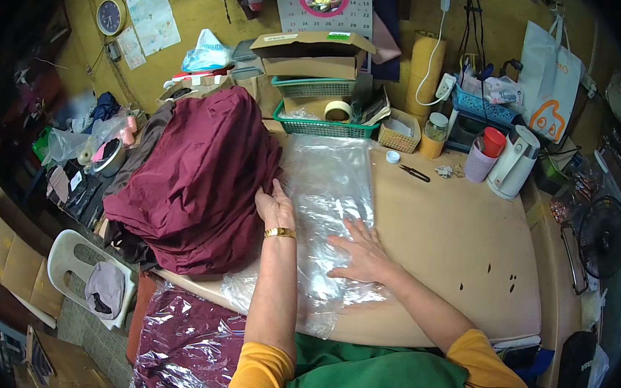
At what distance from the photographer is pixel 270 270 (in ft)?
1.135

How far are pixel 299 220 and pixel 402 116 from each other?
0.495 meters

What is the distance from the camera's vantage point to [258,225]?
1.485 ft

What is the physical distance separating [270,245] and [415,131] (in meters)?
0.600

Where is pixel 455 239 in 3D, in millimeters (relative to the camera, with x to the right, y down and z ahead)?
(357, 108, 463)

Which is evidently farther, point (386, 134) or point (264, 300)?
point (386, 134)

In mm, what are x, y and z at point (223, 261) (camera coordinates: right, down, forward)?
(-170, 131, 407)

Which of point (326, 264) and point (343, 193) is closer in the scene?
point (326, 264)

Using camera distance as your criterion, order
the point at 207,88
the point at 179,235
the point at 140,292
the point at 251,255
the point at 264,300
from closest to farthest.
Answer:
1. the point at 264,300
2. the point at 179,235
3. the point at 251,255
4. the point at 140,292
5. the point at 207,88

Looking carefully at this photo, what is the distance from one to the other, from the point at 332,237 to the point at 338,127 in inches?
13.85

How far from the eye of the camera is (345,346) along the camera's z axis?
0.406 m

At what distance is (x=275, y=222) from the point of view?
396 millimetres

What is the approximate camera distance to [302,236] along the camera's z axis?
1.669 feet

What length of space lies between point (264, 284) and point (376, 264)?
0.210m

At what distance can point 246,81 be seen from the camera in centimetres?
65.5

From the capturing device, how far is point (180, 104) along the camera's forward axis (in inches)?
18.78

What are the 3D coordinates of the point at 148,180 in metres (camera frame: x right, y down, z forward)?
(-0.332, -0.032, 0.376)

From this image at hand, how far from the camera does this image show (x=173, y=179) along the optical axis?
391 millimetres

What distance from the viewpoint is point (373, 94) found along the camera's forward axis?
0.722 m

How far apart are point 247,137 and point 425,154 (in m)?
0.539

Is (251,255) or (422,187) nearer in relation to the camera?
(251,255)

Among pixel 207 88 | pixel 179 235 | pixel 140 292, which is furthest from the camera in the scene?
pixel 207 88

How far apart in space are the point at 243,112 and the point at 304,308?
422 millimetres
